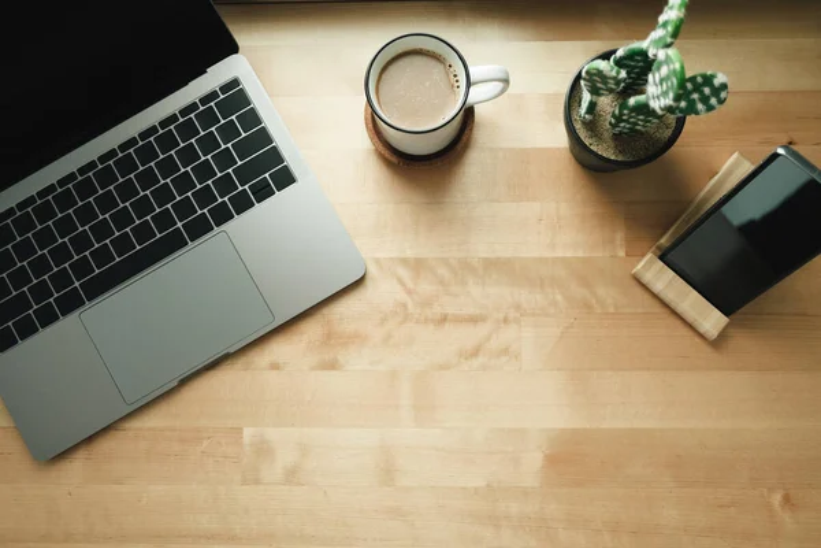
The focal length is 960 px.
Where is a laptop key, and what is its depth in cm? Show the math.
Position in the image: (133, 265)
Edges: (84, 293), (184, 234)
Size in pixels = √((184 − 84)² + (293 − 234)²) = 116 px
Actual size ≈ 9.1 cm
Distance from the camera = focal length × actual size ÷ size in pixels = 960 × 9.1 ÷ 116 = 75.3 cm
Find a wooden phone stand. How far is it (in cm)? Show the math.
Position in the image: (671, 278)
Edges: (676, 311), (734, 154)
Size in pixels = √((734 − 676)² + (311 − 154)²) = 167 px
Actual size ≈ 13.1 cm
Distance from the camera = focal length × actual size ÷ size in pixels = 960 × 13.1 ÷ 167 = 75.3 cm
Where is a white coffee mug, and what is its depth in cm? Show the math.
Position in the image: (467, 93)
Edges: (374, 114), (506, 69)
Size in pixels = √((506 − 374)² + (114 − 69)²) = 139 px
Actual size ≈ 10.6 cm
Distance from the camera = focal length × actual size ÷ size in pixels = 960 × 10.6 ÷ 139 = 73.2 cm
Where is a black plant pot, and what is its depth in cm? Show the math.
Position in the image: (598, 158)
Edges: (565, 114), (653, 160)
Size in pixels = √((653 − 565)² + (160 − 114)²) = 99 px
Actual size ≈ 7.6 cm
Distance from the camera = focal length × actual size ÷ size in pixels = 960 × 7.6 ÷ 99 = 73.7 cm
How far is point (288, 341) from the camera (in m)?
0.77
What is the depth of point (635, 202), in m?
0.77
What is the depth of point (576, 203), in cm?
77.3
